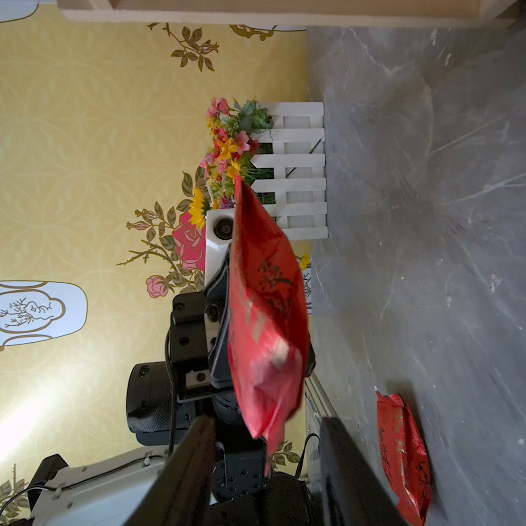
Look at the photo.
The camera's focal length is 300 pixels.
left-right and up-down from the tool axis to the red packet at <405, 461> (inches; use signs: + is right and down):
[5, 7]
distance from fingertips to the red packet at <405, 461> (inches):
9
